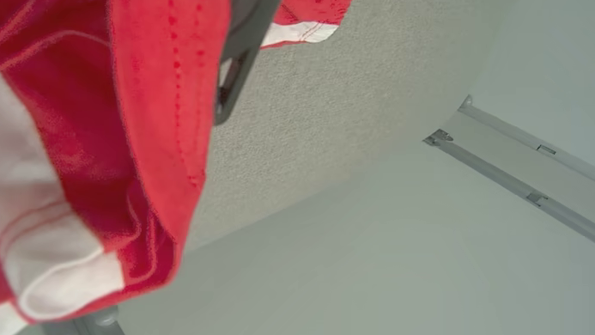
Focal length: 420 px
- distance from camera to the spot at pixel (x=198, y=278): 64 centimetres
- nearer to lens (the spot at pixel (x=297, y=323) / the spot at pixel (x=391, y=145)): The spot at pixel (x=391, y=145)
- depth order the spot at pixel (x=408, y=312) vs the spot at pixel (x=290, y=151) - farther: The spot at pixel (x=408, y=312)
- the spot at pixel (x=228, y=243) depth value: 71 centimetres
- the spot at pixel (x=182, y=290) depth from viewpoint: 62 centimetres
